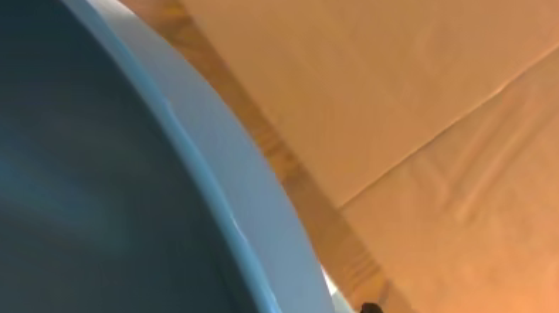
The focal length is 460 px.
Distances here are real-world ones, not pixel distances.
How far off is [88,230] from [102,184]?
0.015 m

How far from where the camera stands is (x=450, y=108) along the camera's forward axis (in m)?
0.489

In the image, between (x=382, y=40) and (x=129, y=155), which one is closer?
(x=129, y=155)

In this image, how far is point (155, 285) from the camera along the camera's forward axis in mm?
132

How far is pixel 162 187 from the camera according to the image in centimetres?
12.4

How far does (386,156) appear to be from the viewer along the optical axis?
0.557 m

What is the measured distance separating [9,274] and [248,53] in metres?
0.520

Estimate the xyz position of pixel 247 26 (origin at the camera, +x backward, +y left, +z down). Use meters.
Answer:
(-0.625, 0.040, -0.172)

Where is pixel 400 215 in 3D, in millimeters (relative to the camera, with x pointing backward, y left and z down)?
(-569, -154, 76)

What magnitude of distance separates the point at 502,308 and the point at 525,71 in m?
0.284

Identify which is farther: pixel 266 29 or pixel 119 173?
pixel 266 29

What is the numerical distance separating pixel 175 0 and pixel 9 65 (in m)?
0.597

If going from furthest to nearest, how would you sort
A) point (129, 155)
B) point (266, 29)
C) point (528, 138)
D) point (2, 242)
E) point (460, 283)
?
point (266, 29) > point (460, 283) > point (528, 138) > point (2, 242) > point (129, 155)

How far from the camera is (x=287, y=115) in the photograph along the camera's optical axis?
0.631 meters

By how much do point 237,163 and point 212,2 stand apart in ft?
2.008

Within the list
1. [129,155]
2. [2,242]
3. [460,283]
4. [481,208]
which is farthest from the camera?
[460,283]

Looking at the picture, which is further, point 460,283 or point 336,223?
point 336,223

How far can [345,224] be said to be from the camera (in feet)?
2.053

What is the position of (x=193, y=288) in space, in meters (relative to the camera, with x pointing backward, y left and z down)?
(-0.125, 0.022, 0.035)

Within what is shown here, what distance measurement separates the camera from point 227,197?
0.071m

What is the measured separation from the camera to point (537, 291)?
0.488 m

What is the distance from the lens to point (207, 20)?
664 mm
